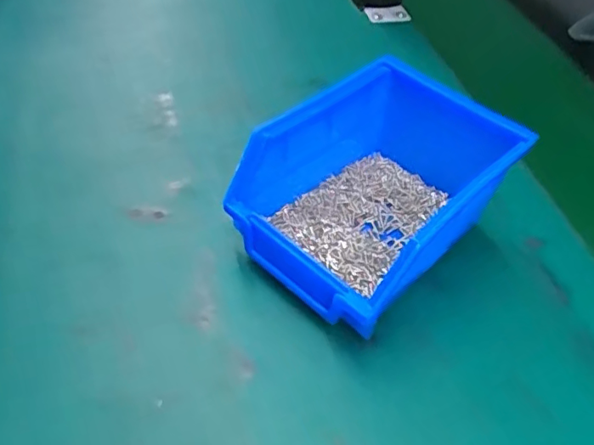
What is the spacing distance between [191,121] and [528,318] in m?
0.263

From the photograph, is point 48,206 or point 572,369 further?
point 48,206

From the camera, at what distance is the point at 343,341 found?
0.294 metres

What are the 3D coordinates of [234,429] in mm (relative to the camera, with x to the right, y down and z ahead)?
(-29, 96, 262)

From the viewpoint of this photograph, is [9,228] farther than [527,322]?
Yes

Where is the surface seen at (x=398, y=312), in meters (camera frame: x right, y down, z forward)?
(0.054, 0.048, 0.302)

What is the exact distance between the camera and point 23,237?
1.106 ft

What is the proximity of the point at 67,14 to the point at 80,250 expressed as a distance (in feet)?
0.906

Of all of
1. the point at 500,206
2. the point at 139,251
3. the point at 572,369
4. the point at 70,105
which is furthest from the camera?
the point at 70,105

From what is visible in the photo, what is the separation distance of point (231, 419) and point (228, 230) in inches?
4.75

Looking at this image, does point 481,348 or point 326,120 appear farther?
point 326,120

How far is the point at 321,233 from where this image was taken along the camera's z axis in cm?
32.8

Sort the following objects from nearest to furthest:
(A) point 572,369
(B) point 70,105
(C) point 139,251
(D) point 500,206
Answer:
(A) point 572,369
(C) point 139,251
(D) point 500,206
(B) point 70,105

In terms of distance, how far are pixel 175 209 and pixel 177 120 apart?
90 millimetres

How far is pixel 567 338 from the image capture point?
0.306m

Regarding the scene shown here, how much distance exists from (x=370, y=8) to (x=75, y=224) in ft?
1.167

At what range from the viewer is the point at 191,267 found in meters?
0.327

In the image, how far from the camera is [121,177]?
37.2cm

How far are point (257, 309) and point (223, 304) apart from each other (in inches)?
0.75

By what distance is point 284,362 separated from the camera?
290 millimetres

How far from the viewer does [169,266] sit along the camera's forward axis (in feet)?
1.063

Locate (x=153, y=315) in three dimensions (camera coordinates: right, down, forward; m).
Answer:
(-0.076, 0.049, 0.302)

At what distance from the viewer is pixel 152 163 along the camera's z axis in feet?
1.260
